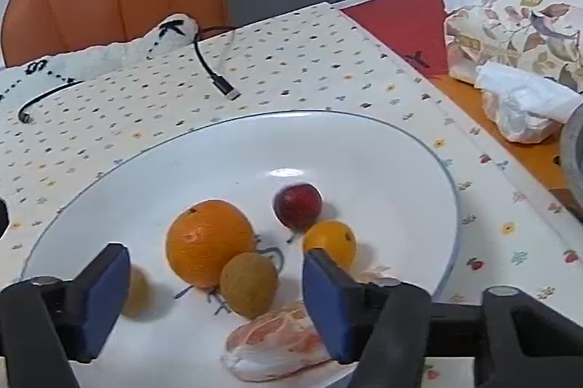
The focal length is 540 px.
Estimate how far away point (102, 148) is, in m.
0.444
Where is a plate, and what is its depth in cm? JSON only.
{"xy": [377, 177], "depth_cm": 26.6}
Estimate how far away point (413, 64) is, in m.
0.427
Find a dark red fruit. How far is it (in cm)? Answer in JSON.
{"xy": [297, 207], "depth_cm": 26.1}
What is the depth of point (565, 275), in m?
0.191
